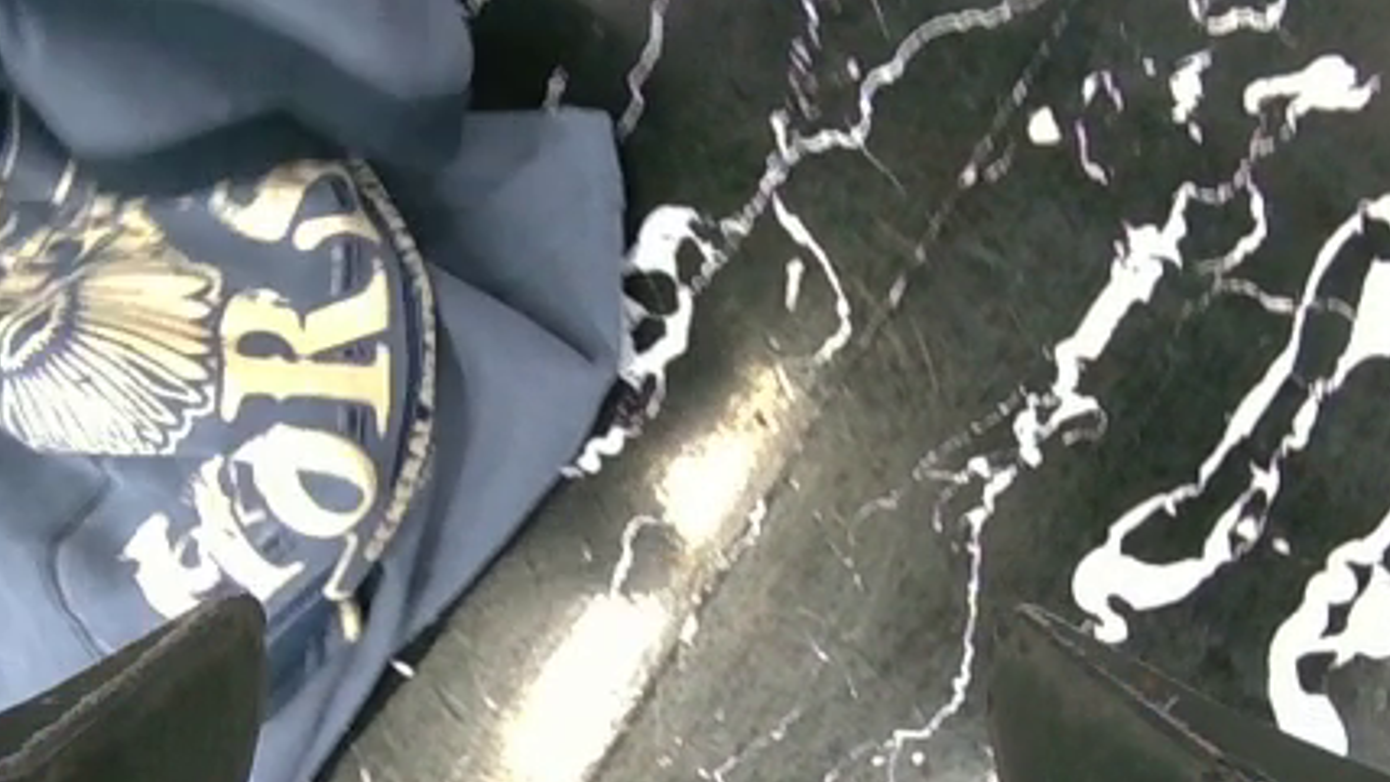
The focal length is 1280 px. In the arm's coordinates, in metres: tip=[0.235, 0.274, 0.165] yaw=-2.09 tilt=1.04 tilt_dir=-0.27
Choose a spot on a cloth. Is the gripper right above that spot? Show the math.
Cloth: at (79, 53)
Going straight down, the gripper lands at: (889, 631)
Error right in the image ≈ -0.131 m
Error up in the image ≈ 0.114 m
Image right, in the arm's axes = (cos(yaw), sin(yaw)) = (cos(-2.09), sin(-2.09)) = (-0.496, -0.868)
Image up, in the arm's axes = (-sin(yaw), cos(yaw)) = (0.868, -0.496)
Move = error right * image right + error up * image up = -0.131 * (-0.496, -0.868) + 0.114 * (0.868, -0.496) = (0.164, 0.057) m
Target = tip + move = (0.235, 0.274) + (0.164, 0.057) = (0.399, 0.331) m
Distance to move = sqrt(0.164^2 + 0.057^2) = 0.174 m
Lined up (within 0.02 m)? 0.174 >= 0.02, so no
